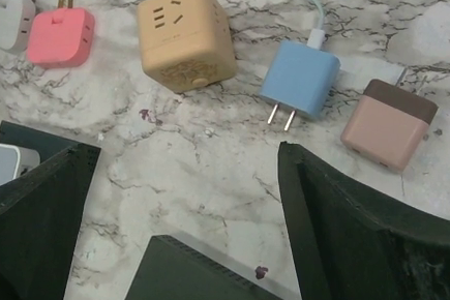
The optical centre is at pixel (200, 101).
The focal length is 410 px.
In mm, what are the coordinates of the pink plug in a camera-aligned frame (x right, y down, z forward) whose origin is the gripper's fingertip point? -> (-123, -85, 230)
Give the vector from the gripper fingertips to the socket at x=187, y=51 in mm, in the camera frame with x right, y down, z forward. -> (-3, -53, 121)
